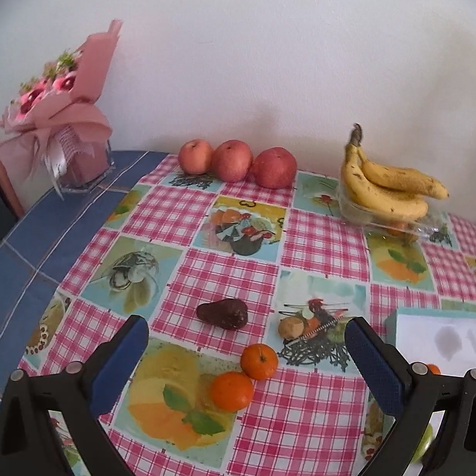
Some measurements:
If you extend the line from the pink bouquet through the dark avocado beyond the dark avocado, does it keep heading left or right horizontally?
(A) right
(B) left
(A)
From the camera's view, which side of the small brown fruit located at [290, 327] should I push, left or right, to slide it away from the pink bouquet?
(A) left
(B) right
(A)
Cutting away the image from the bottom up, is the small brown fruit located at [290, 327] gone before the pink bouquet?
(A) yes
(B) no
(A)
